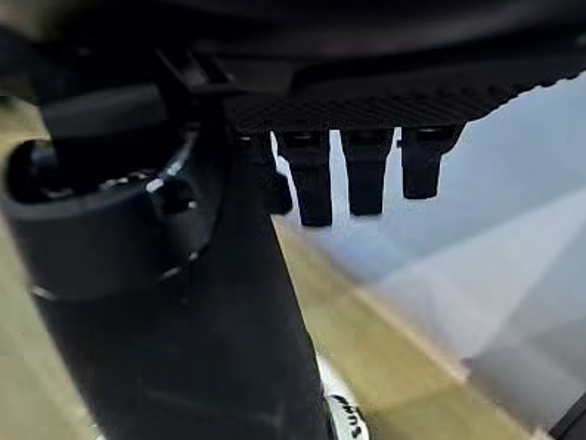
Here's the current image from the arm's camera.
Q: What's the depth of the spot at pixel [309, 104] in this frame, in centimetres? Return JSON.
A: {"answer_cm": 7.1}
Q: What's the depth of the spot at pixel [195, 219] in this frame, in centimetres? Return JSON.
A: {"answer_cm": 6.6}
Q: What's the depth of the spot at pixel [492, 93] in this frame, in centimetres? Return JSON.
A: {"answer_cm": 6.7}
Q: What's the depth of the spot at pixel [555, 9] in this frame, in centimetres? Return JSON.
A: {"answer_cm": 5.3}
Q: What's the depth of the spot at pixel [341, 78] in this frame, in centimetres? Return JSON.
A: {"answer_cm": 6.4}
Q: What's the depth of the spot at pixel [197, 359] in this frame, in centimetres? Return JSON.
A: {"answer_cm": 7.3}
